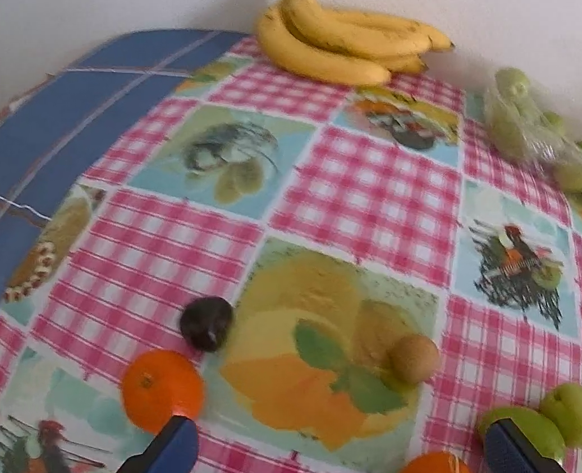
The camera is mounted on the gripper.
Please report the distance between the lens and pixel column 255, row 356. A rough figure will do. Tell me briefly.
Depth: 17 cm.
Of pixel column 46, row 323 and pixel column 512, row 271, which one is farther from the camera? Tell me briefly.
Pixel column 512, row 271, by depth.
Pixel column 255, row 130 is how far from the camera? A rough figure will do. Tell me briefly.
28 cm.
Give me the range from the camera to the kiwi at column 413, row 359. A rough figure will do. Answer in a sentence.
I'd say 15 cm.
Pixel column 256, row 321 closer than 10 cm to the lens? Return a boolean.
false
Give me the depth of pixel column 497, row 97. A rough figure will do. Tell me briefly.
Depth: 27 cm.
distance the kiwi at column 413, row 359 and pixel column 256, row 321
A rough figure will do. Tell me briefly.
Around 9 cm.
